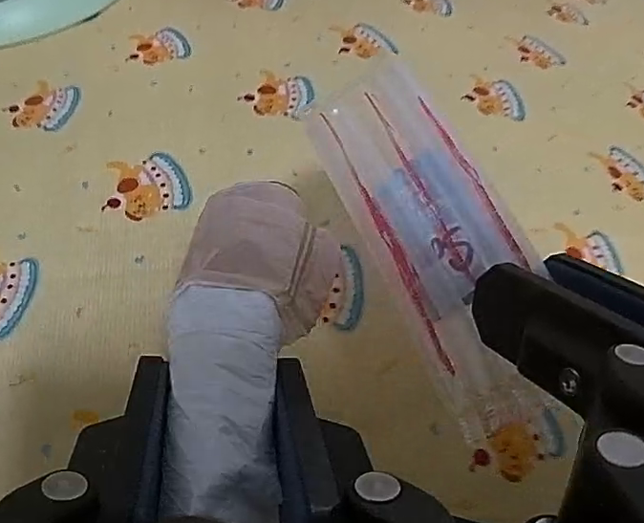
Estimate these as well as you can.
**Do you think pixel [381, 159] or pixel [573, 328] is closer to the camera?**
Pixel [573, 328]

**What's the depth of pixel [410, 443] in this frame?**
About 0.175 m

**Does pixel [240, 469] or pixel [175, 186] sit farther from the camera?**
Pixel [175, 186]

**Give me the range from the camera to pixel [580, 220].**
About 0.249 m

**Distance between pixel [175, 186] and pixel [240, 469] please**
About 0.161 m

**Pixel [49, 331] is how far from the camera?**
About 0.182 m

